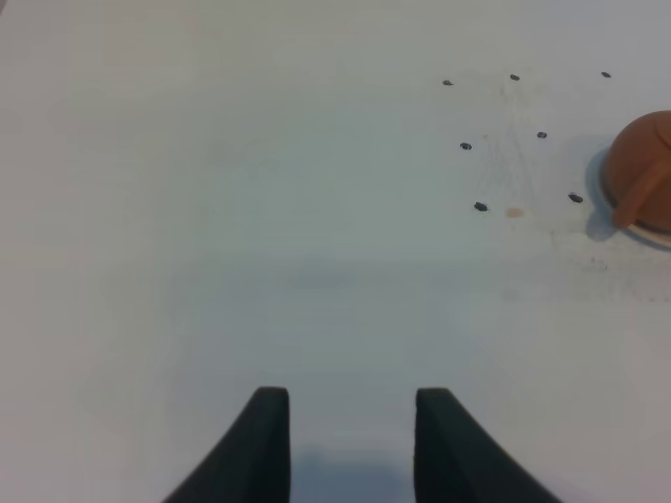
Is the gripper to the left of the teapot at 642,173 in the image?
yes
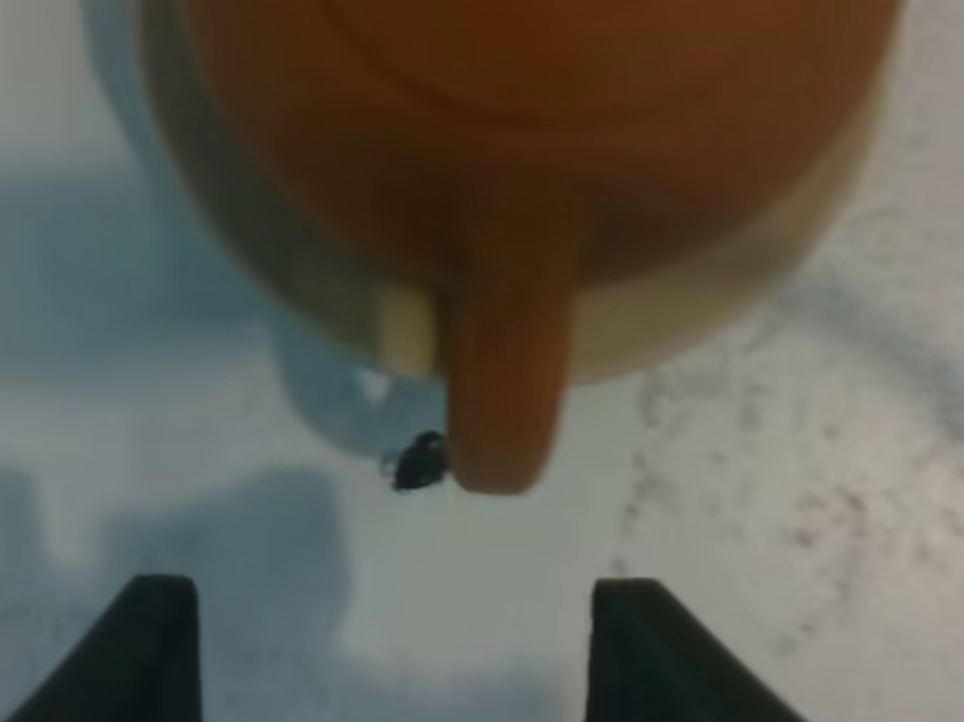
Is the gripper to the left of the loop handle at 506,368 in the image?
yes
